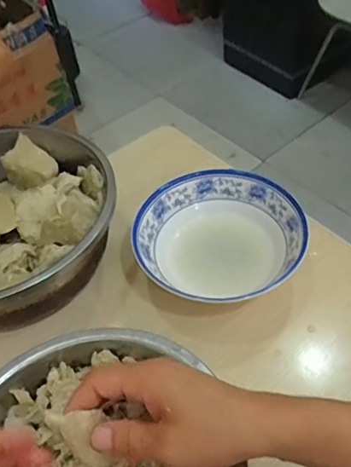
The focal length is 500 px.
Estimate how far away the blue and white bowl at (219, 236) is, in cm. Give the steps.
Opposite edges: (131, 236), (309, 236)
Physical span ~ 20.8 cm
Span in pixels = 309 - 131 = 178 px
Depth = focal length * physical span / span in pixels = 500 * 20.8 / 178 = 58.4 cm
